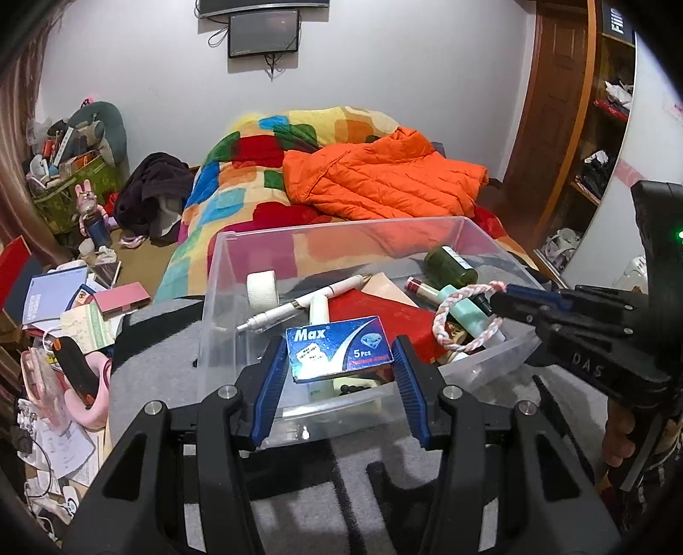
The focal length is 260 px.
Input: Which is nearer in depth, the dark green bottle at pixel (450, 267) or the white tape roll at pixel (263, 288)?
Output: white tape roll
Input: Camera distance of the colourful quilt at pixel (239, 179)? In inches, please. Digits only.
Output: 24.8
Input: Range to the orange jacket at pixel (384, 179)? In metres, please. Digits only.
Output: 0.537
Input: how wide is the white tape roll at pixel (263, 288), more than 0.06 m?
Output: no
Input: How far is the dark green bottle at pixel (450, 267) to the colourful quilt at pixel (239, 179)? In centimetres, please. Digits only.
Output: 59.3
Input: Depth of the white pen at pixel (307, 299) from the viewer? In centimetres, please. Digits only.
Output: 22.5
